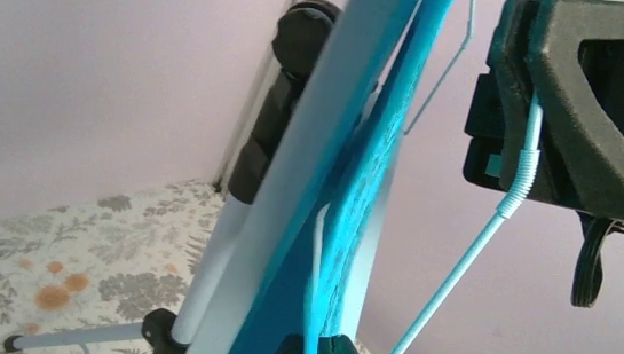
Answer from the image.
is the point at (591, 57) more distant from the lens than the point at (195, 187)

no

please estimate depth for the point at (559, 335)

26.9 in

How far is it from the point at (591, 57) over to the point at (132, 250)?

28.7 in

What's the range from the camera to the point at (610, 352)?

25.4 in

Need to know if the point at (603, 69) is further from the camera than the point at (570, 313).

no

